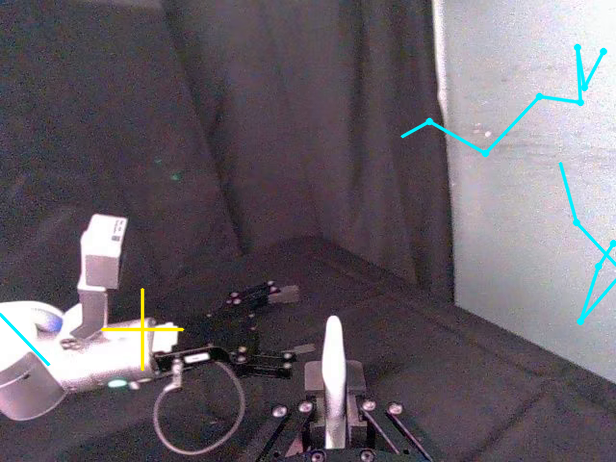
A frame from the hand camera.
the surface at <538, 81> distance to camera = 62.6 centimetres
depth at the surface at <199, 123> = 73.3 centimetres
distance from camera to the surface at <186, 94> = 70.9 centimetres
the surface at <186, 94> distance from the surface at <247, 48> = 14.7 centimetres
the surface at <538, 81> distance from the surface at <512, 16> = 11.7 centimetres
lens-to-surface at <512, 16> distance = 62.9 centimetres
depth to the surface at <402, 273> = 94.1 centimetres
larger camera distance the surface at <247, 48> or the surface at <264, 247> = the surface at <264, 247>
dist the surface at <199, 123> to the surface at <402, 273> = 58.5 centimetres
